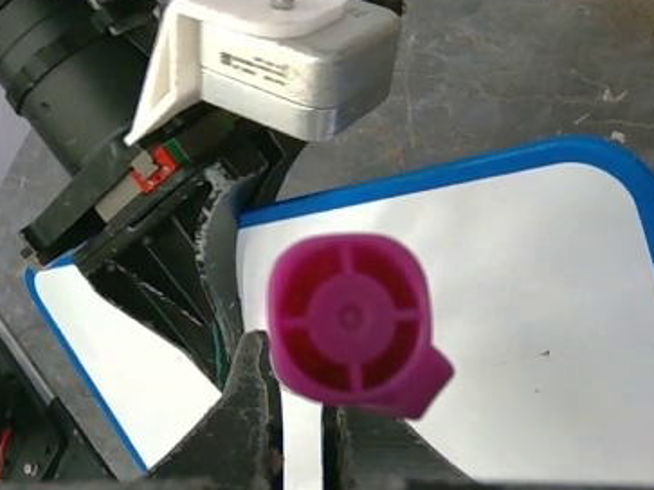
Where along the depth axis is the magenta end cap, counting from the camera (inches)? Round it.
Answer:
3
